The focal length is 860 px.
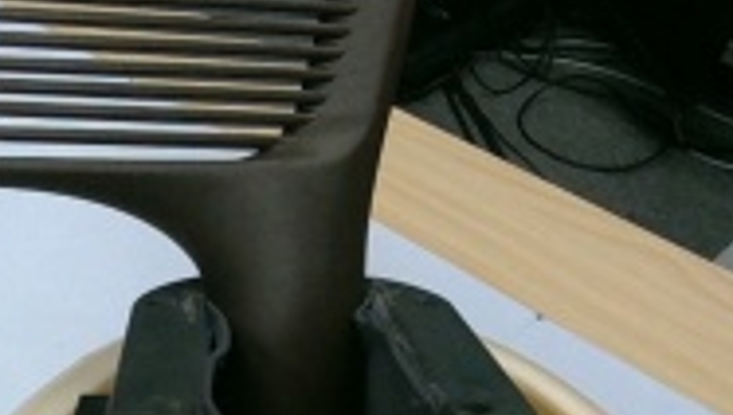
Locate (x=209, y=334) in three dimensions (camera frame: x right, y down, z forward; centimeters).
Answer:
(-1.7, 1.4, 9.1)

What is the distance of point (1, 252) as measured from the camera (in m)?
0.268

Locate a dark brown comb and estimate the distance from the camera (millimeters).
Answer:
(248, 88), 100 millimeters

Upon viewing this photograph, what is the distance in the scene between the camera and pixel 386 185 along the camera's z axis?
358 mm

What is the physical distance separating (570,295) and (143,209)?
0.246 m

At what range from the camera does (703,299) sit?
328mm

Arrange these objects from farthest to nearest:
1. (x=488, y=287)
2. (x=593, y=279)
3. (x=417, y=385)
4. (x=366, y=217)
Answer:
(x=593, y=279)
(x=488, y=287)
(x=366, y=217)
(x=417, y=385)

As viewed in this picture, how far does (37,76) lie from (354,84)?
0.037 m

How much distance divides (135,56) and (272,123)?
0.018 metres

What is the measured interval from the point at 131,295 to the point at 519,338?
0.121 m

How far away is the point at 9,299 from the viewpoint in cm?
25.2

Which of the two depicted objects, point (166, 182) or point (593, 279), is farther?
point (593, 279)

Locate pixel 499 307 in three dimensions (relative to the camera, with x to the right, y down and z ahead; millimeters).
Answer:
(41, 32, 280)

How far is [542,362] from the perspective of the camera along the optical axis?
0.863ft

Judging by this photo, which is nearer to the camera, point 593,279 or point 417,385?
point 417,385

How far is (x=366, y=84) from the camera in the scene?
10.2 centimetres

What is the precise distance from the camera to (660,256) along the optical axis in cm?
34.4

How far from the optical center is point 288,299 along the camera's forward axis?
0.096 m
